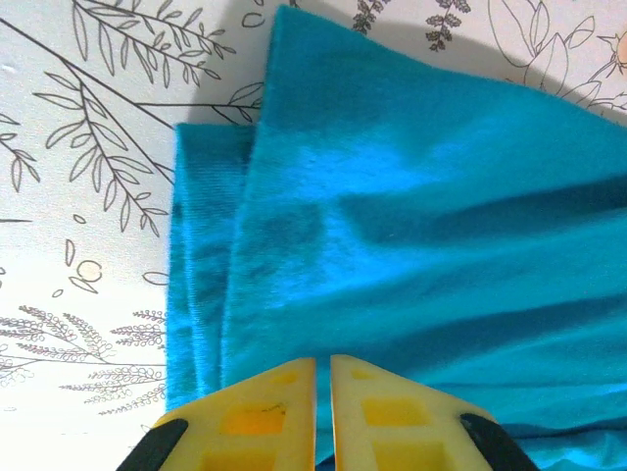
distance from the spot at pixel (271, 403) to the spot at pixel (449, 297), in cm?
Answer:
7 cm
distance from the spot at pixel (349, 29) to the spot at pixel (287, 366), in cm?
Answer:
8 cm
distance from the spot at pixel (79, 212) to the spot at pixel (500, 388), in cm?
Answer:
15 cm
What is the distance between the camera and the spot at pixel (287, 366), in cm?
Answer:
8 cm
quick q: the spot at pixel (79, 212) farther from cam than the spot at pixel (449, 297)? Return a boolean.
Answer:
false
Work out which of the spot at pixel (271, 403) and the spot at pixel (500, 388) is closer to the camera.
Answer:
the spot at pixel (271, 403)
distance camera the spot at pixel (349, 29)
Give it in cm.
Answer:
9 cm
